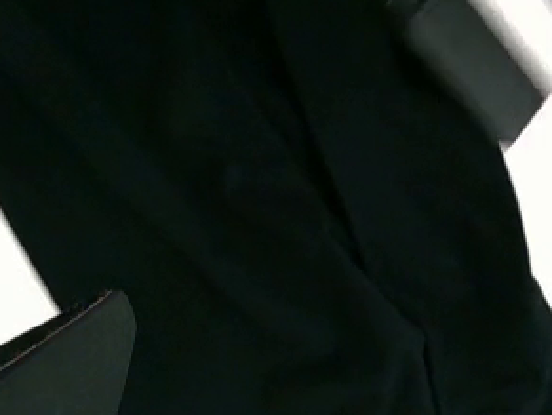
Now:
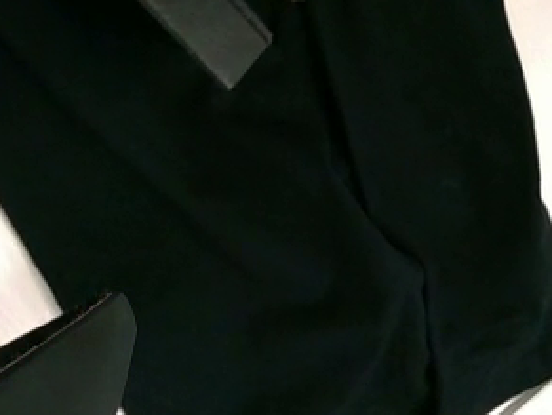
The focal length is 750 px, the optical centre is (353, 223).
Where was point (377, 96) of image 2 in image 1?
[379, 177]
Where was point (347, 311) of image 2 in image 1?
[353, 371]
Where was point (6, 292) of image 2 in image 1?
hidden
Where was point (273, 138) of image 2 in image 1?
[285, 214]
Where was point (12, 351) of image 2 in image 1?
on the gripper
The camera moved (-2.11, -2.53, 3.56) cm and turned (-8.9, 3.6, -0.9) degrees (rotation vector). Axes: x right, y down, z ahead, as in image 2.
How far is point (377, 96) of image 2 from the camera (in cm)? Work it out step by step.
Match in image 1: (379, 177)
Lens distortion: small
With the camera's turn undone = (379, 177) rotated by (8.9, -3.6, 0.9) degrees = (333, 58)
Shift in x = 333 - 377 = -44 px
Pixels from centre = 333 - 353 = -20 px
Depth = (focal length · move right - pixels from centre · move ahead) / shift = (750 · (-2.11) - (-20) · 3.56) / (-44) = (-1582.5 - (-71.2)) / (-44) = -1511.3 / (-44) = 34.3 cm
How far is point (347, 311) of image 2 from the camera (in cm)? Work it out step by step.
Match in image 1: (353, 371)
Lens distortion: small
With the camera's turn undone = (353, 371) rotated by (8.9, -3.6, 0.9) degrees = (305, 252)
Shift in y = 252 - 311 = -59 px
Pixels from centre = 252 - 223 = 29 px
Depth = (focal length · move down - pixels from centre · move ahead) / shift = (750 · (-2.53) - 29 · 3.56) / (-59) = (-1897.5 - 103.24) / (-59) = -2000.74 / (-59) = 33.9 cm
